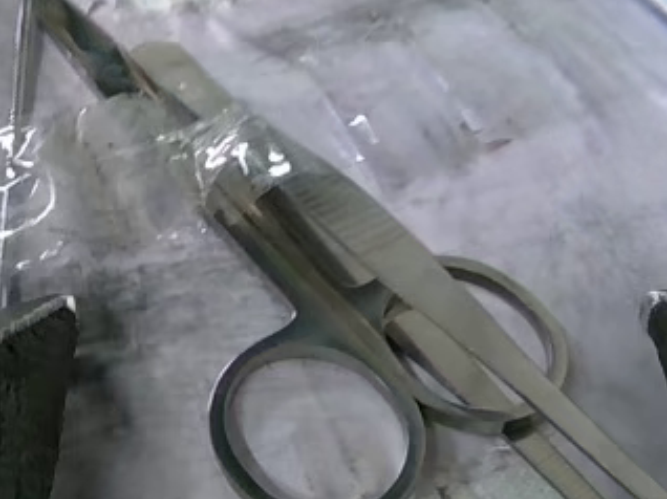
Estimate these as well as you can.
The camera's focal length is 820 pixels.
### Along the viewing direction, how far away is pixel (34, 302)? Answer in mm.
Pixel (34, 302) sits about 96 mm away.

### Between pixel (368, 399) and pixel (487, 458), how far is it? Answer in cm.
It's about 1.6 cm.

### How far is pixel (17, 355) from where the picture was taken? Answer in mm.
Roughly 79 mm from the viewpoint.

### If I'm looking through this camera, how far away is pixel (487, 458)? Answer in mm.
Somewhere near 96 mm.

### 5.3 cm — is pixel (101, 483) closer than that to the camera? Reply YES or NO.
NO.

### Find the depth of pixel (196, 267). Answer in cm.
The depth is 11.2 cm.

